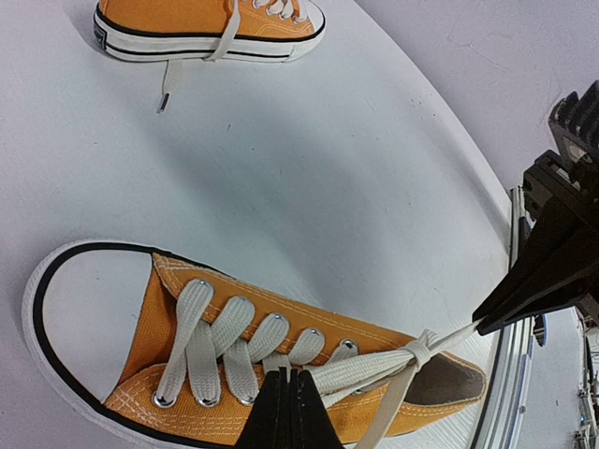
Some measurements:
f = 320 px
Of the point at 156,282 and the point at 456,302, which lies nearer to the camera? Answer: Pretty sure it's the point at 156,282.
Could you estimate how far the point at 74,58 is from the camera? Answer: The camera is 6.8 inches from the point at 74,58.
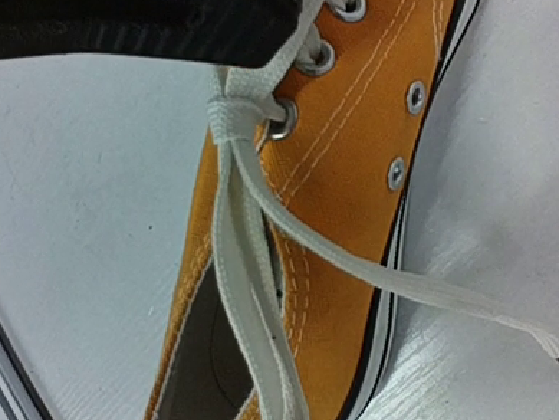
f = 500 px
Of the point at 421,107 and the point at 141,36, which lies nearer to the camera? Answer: Pretty sure it's the point at 141,36.
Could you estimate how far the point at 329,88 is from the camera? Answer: The camera is 4.3 inches from the point at 329,88.
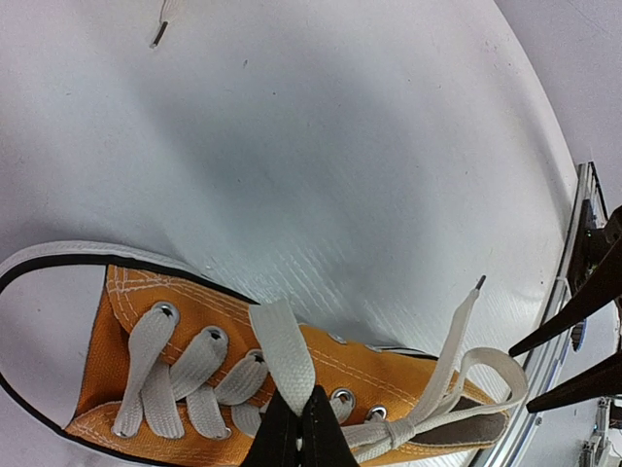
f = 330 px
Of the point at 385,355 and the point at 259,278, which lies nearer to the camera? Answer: Pretty sure it's the point at 385,355.
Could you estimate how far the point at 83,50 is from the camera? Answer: The camera is 4.9 inches from the point at 83,50.
